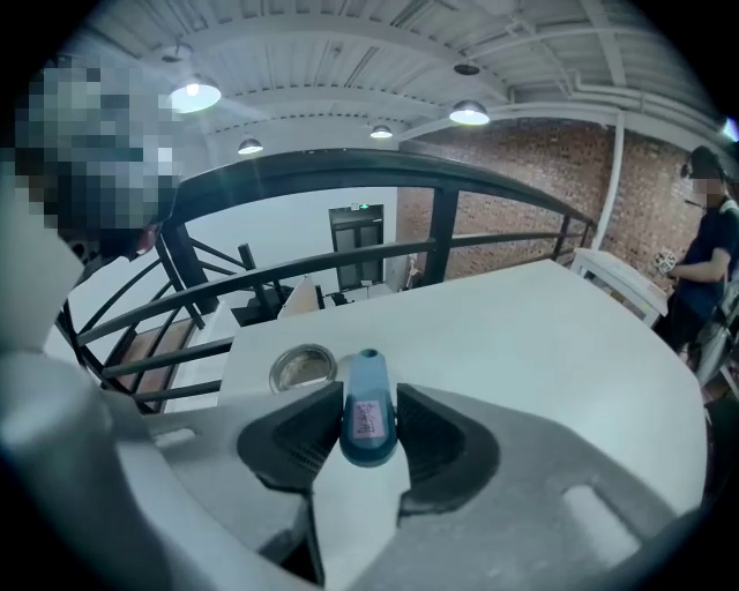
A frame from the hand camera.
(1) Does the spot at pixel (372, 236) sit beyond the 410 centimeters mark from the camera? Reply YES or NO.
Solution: YES
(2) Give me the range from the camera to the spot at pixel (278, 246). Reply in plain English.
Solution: Maybe 420 centimeters.
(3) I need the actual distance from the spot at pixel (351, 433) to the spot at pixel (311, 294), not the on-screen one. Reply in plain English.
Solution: Around 461 centimeters.
